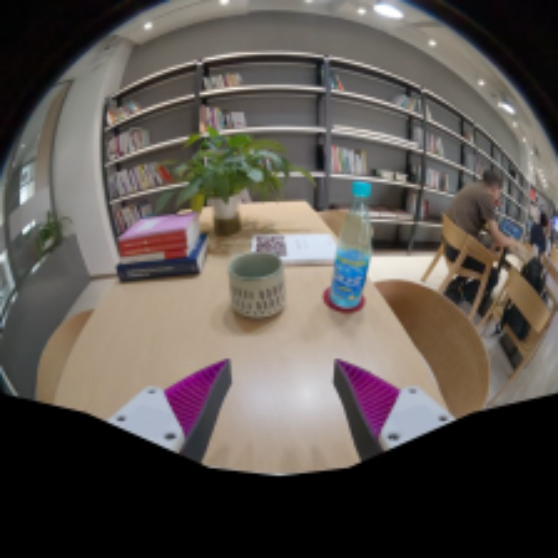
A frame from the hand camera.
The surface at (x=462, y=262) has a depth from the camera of one hundred nine centimetres.
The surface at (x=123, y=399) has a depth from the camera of twenty-two centimetres.
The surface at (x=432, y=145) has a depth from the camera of one hundred fifty-five centimetres.
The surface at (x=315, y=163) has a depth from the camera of one hundred eighty-seven centimetres.
